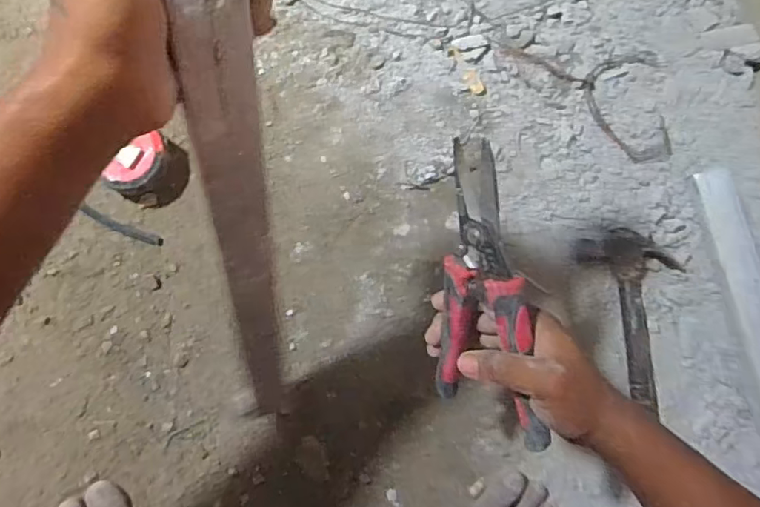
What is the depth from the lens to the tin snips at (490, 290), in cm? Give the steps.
Edges: (484, 137), (531, 452)
Actual size across the line of sight ~ 22.2 cm
Size in pixels = sqrt((531 - 484)**2 + (452 - 137)**2) = 318 px
Focal length ~ 580 px
Depth = focal length * actual size / size in pixels = 580 * 22.2 / 318 = 40.5 cm
